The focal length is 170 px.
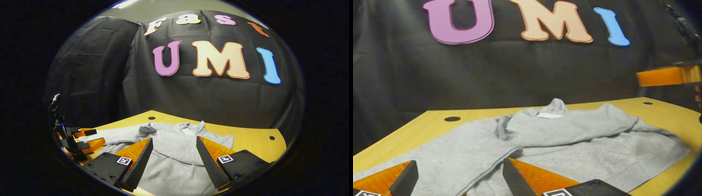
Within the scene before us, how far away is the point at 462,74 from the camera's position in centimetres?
59.0

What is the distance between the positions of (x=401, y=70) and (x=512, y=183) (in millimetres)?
648

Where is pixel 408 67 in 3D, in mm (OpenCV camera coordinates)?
(-444, -143, 525)

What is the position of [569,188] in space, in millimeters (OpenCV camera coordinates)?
(31, 60, 88)

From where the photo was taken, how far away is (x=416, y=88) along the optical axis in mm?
556

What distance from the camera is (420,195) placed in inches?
5.20

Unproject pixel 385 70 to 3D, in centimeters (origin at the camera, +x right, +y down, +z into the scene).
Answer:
(-54.2, -13.0, 48.5)

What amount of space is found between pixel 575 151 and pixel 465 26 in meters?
0.57

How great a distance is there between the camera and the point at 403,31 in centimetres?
48.1

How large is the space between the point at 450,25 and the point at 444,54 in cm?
12.9

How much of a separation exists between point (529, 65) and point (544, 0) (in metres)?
0.35

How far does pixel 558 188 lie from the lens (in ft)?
0.32

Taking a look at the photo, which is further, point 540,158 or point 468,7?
point 468,7

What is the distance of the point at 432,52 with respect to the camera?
1.762 feet

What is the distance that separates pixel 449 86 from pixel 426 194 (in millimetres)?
519

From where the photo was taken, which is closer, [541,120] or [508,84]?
[541,120]

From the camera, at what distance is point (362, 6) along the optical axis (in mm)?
371

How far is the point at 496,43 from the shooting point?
0.59m

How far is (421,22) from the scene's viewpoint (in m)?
0.50

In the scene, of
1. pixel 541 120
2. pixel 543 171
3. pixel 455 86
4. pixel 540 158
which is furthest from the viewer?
pixel 455 86

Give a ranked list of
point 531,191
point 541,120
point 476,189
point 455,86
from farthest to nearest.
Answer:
point 455,86 → point 541,120 → point 476,189 → point 531,191

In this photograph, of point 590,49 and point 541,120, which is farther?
point 590,49

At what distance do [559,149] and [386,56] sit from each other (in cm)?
68.8
